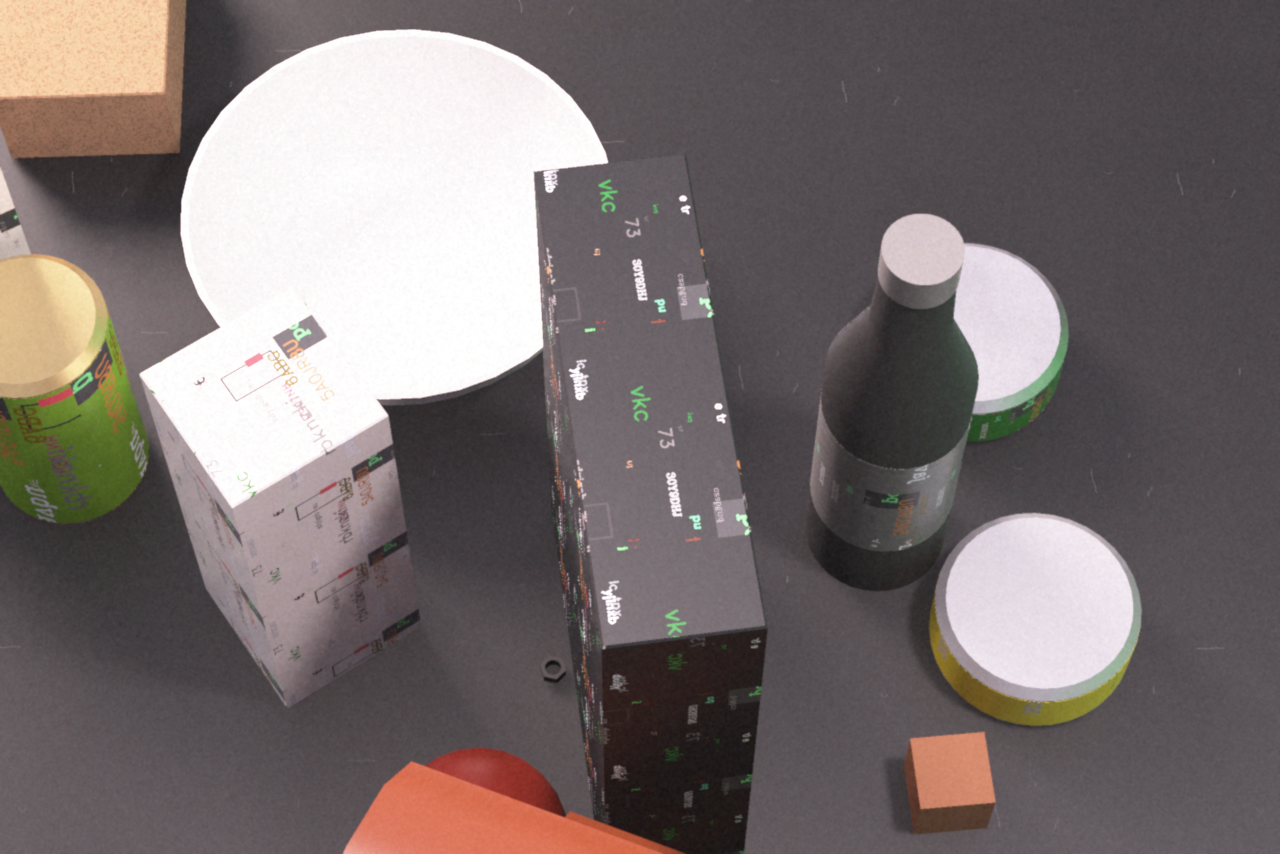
In the real scene, the can at (64, 396) and the box at (288, 493) are separated by 14 centimeters, point to point.
Looking through the camera, point (774, 642) is about 122 centimeters away.
The range from the camera to the bowl at (388, 204) is 132 centimeters.
The distance from the bowl at (388, 204) to point (563, 474) is 29 centimeters.
Of point (481, 113) and point (563, 474), the one with the larger depth is point (481, 113).
Point (532, 399) is farther from the camera than point (732, 599) by 34 centimeters.
The image puts the can at (64, 396) at a depth of 115 centimeters.
Of point (519, 209) and point (607, 705), the camera is closer to point (607, 705).
